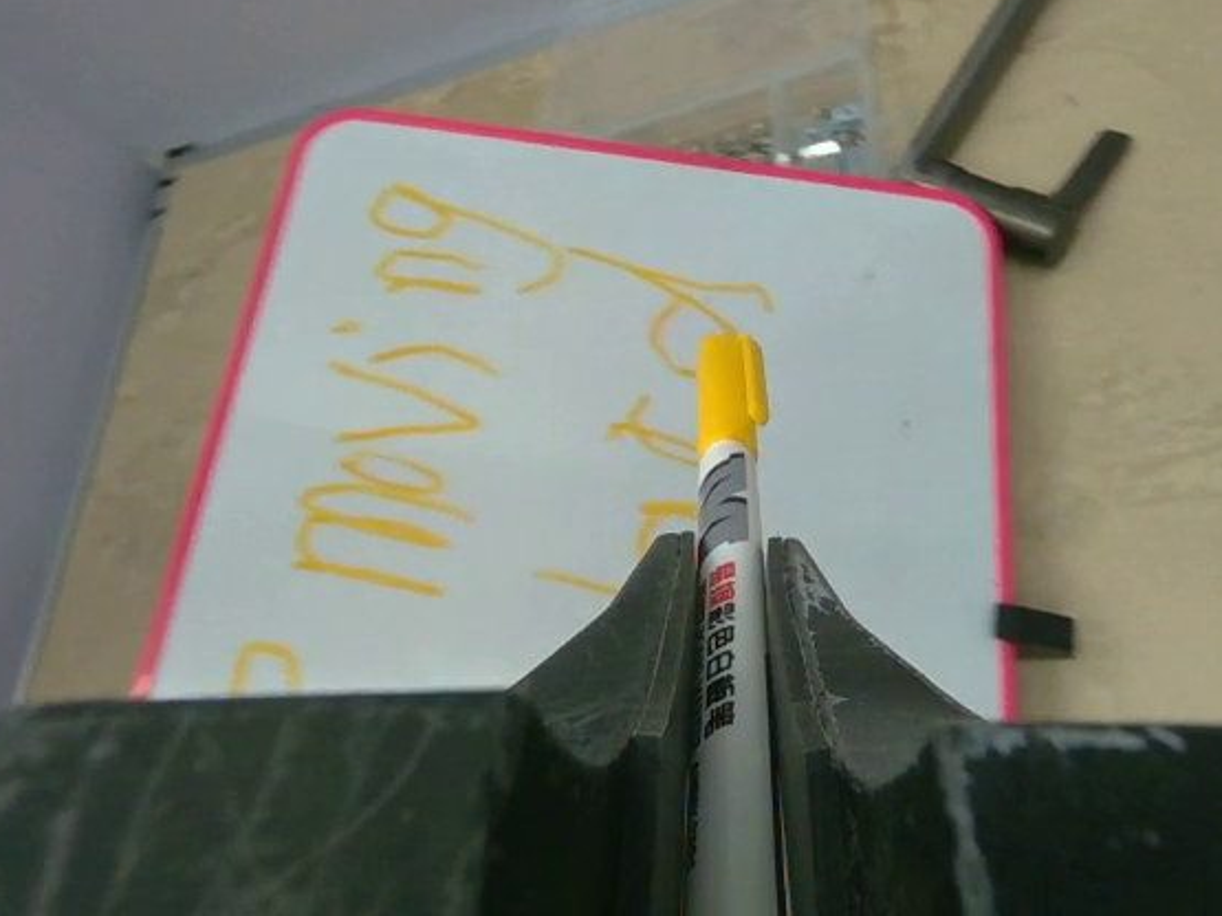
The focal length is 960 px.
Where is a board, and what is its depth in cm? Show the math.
Location: (441, 481)
Opposite edges: (218, 403), (1001, 419)
Span in the image = √((1001 - 218)² + (419 - 403)²) = 783 px
Real span ≈ 29.8 cm
Distance from the camera = focal length × real span / span in the image = 960 × 29.8 / 783 = 36.5 cm
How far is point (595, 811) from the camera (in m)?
0.04
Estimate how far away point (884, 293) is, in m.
0.40
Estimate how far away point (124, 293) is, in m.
0.76
